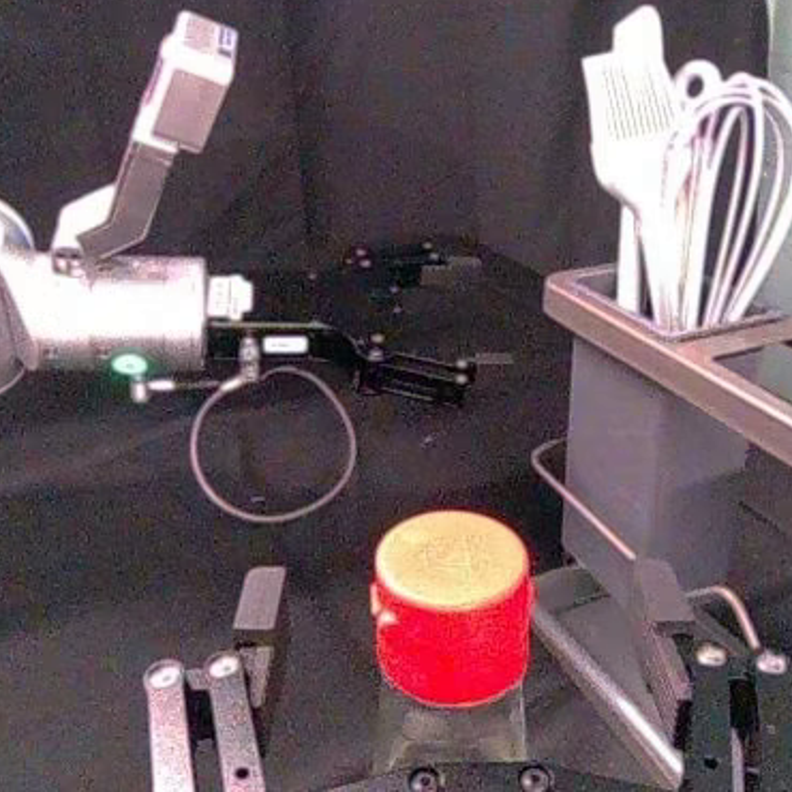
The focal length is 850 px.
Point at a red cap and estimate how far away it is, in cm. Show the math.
Pixel: (452, 594)
Endpoints: (452, 512), (452, 705)
Span in pixels = 705 - 512 = 193 px
Actual span ≈ 2.9 cm
Depth = focal length * actual span / span in pixels = 850 * 2.9 / 193 = 12.8 cm
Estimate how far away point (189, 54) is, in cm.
31.6
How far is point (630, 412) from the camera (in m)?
0.299
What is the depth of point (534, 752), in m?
0.311
